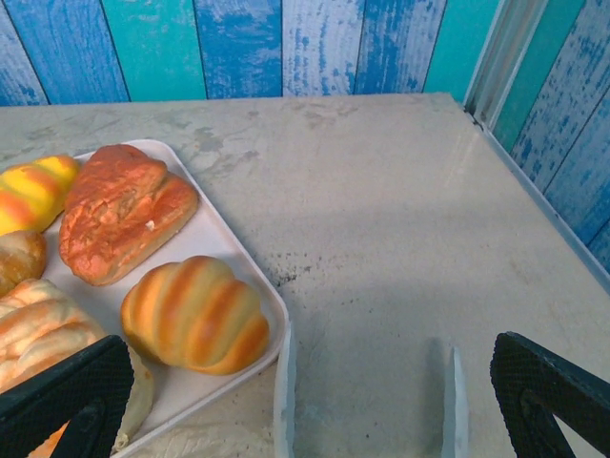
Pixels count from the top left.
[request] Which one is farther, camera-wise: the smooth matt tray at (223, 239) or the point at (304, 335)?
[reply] the smooth matt tray at (223, 239)
